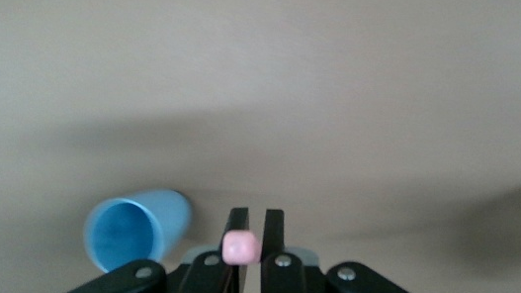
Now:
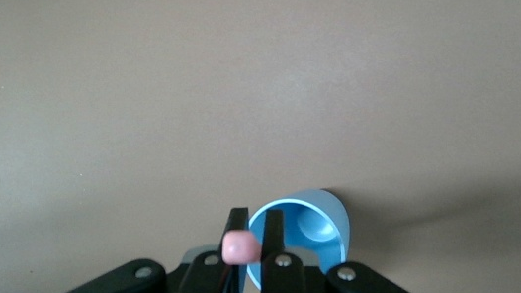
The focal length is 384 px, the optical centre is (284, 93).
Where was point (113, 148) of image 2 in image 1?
[10, 122]
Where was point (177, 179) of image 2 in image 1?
[62, 160]
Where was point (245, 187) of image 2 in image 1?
[117, 177]
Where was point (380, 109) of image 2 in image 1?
[232, 138]
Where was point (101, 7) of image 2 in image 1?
out of view
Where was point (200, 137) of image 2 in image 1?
[88, 129]
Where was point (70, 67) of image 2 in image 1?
out of view
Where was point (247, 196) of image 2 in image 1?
[117, 185]
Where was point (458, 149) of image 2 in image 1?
[280, 181]
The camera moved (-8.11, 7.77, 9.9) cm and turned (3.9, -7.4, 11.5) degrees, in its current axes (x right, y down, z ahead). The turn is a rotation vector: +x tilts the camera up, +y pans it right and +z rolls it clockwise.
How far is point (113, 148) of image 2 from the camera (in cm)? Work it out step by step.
Match in image 1: (10, 122)
Lens distortion: small
Without the rotation = (10, 122) rotated by (-3.9, 7.4, -11.5) degrees = (89, 191)
Shift in y = 191 - 148 = 43 px
Pixels from centre = 191 - 93 = 98 px
Depth = (focal length * move down - pixels from centre * move ahead) / shift = (384 * 7.77 - 98 * 9.9) / 43 = (2983.68 - 970.2) / 43 = 2013.48 / 43 = 46.8 cm
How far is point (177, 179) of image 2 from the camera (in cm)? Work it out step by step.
Match in image 1: (62, 160)
Lens distortion: small
Without the rotation = (62, 160) rotated by (-3.9, 7.4, -11.5) degrees = (140, 219)
Shift in y = 219 - 179 = 40 px
Pixels from centre = 219 - 93 = 126 px
Depth = (focal length * move down - pixels from centre * move ahead) / shift = (384 * 7.77 - 126 * 9.9) / 40 = (2983.68 - 1247.4) / 40 = 1736.28 / 40 = 43.4 cm
